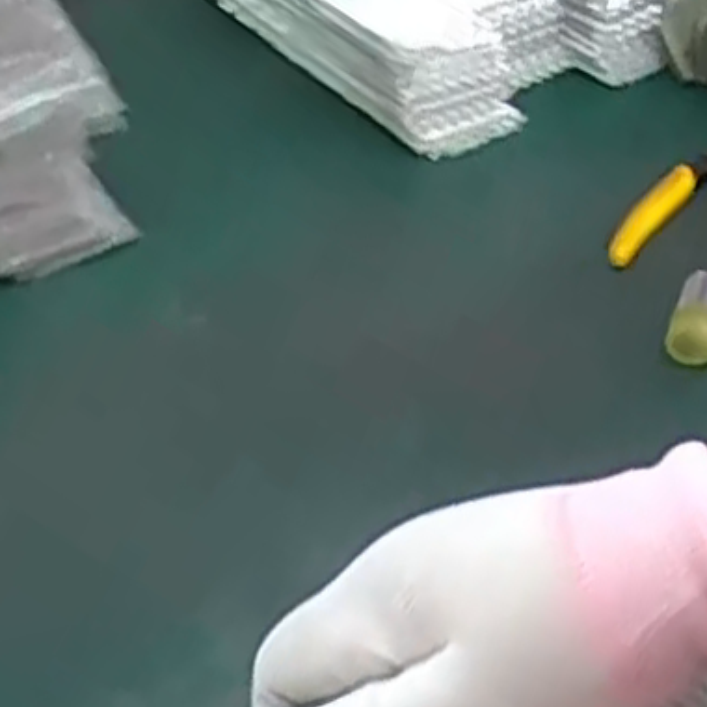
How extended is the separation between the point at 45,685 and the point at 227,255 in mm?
237

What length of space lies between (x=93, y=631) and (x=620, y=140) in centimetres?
39.4

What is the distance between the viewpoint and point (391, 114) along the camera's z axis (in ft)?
2.417

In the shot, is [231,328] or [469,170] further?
[469,170]

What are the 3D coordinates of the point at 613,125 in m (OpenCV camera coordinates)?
(0.153, -0.134, 0.738)

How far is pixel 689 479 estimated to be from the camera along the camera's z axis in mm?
292

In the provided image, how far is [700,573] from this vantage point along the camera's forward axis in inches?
10.72

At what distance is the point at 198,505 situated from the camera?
59.9cm

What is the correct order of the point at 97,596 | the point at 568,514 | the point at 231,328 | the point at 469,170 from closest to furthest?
the point at 568,514
the point at 97,596
the point at 231,328
the point at 469,170

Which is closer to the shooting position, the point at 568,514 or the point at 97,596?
the point at 568,514

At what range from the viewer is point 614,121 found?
74.2 cm

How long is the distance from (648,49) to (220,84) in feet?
0.861

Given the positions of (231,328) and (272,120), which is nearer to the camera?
(231,328)

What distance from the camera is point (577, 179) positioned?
27.62 inches

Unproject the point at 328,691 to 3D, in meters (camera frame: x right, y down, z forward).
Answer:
(-0.006, 0.082, 0.305)

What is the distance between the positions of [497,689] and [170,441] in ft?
1.182

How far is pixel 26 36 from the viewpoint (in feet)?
2.025

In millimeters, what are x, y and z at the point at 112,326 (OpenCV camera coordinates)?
(-123, -14, 661)

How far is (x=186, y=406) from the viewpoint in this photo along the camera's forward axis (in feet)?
2.054

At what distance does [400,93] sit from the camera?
728 millimetres

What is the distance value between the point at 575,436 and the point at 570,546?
1.021ft

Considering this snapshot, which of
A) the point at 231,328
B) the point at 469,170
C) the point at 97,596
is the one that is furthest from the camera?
the point at 469,170

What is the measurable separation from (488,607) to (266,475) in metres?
0.333
